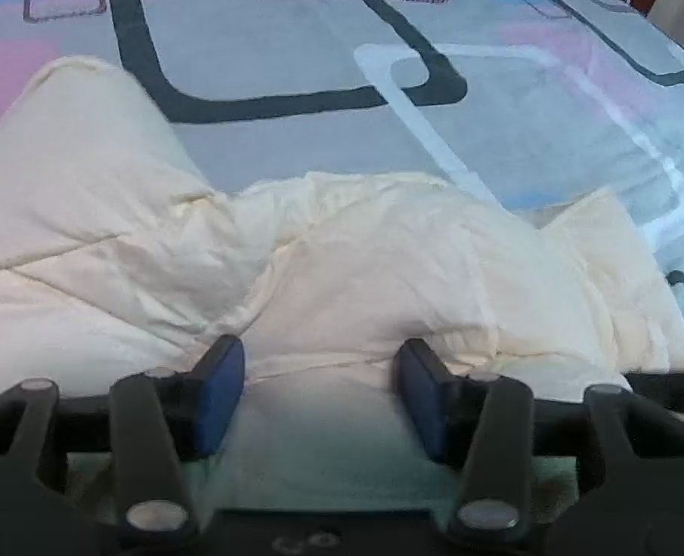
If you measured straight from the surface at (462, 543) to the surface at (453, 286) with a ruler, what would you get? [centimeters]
10.3 cm

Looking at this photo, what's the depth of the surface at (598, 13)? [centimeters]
66.6 cm

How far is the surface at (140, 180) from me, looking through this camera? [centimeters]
15.2 cm

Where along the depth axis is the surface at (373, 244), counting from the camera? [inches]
6.4 in

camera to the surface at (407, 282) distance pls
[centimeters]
15.8 cm

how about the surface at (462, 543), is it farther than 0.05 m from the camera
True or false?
true

